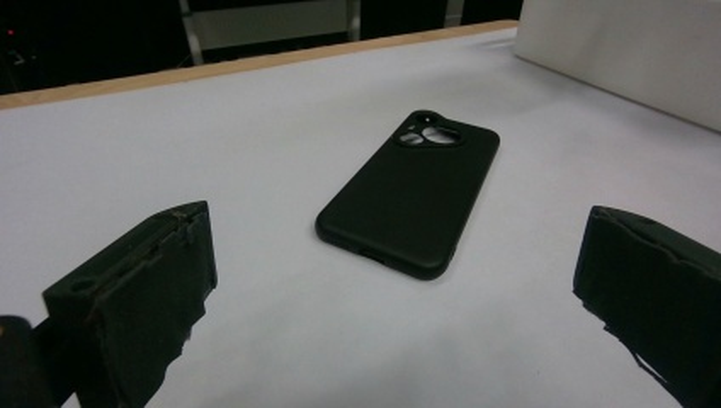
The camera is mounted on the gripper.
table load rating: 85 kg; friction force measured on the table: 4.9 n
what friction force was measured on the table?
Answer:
4.9 n
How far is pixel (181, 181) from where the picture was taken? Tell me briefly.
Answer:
About 245 mm from the camera.
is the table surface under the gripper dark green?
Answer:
no, the surface is white, with a light wood-coloured edge at the back.
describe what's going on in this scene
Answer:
a black phone case lies on a white surface, with two dark gripper jaws reaching in from the left and right. a pale box-like object sits at the upper right, and the background past the wooden edge is mostly dark.
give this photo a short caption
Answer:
black phone case between gripper jaws
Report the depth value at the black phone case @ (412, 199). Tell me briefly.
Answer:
Looks like 221 mm.
